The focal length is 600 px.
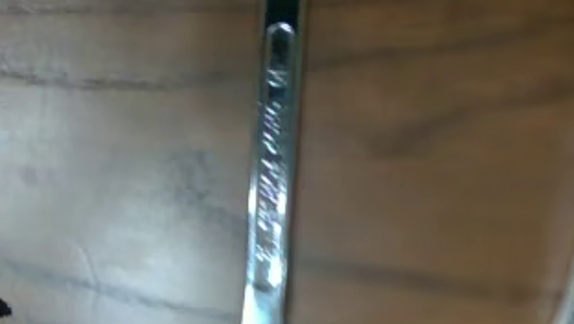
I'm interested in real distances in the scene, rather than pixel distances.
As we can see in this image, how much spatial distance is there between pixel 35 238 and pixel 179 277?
1.55 inches

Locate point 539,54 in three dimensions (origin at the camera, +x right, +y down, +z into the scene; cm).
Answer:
(6.2, -2.6, 14.4)

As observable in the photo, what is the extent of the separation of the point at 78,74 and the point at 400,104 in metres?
0.078

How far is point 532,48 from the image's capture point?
5.64 inches

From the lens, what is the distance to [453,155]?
0.506 feet

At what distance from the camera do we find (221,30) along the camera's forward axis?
5.43 inches

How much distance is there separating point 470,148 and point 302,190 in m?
0.045

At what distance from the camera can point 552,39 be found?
143 mm

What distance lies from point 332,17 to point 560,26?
0.055 m

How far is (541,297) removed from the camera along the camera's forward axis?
176 millimetres

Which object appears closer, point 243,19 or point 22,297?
point 243,19

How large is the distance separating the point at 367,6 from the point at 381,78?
0.018m

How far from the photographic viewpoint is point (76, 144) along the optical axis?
148mm

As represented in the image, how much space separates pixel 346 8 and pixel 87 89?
6.4 cm

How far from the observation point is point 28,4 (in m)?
0.133

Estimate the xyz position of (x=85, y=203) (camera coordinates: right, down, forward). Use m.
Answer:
(-0.052, 0.011, 0.156)

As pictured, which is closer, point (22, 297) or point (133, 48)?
point (133, 48)

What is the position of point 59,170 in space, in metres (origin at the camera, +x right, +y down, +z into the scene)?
(-0.057, 0.002, 0.151)

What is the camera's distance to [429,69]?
144 mm

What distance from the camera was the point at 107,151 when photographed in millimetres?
149

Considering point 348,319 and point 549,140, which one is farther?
point 348,319
